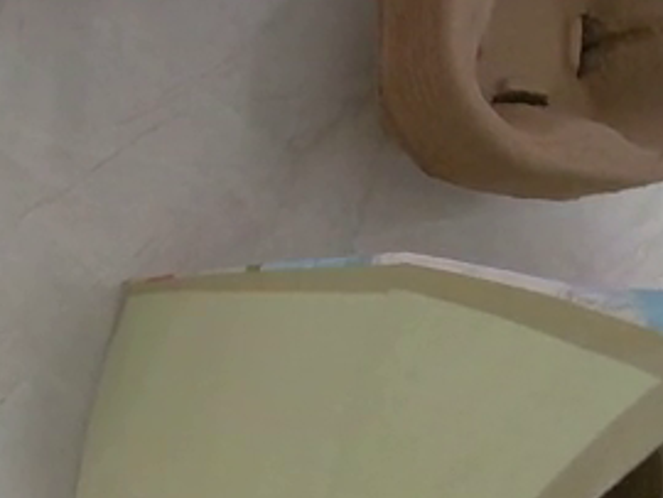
<question>If you measured straight from point 190,8 to point 347,177 with a ruler, what would you get? Reply in plain English.</question>
<answer>Close to 8.1 cm.</answer>
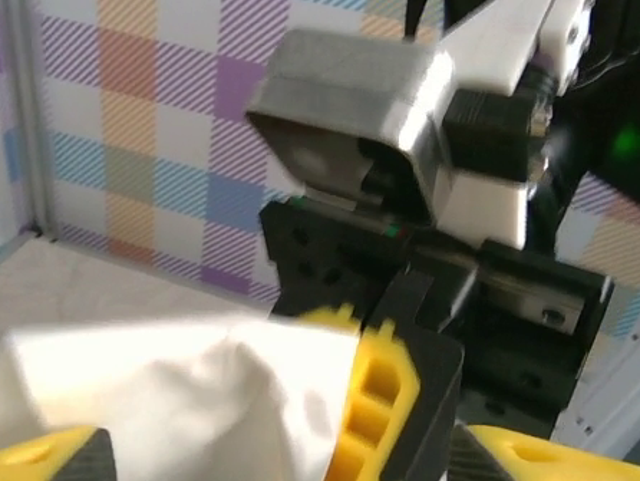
<question>If you measured straight from point 96,405 to point 346,253 with a ruler, what would you get? Reply in plain English.</question>
<answer>Close to 9.3 cm.</answer>
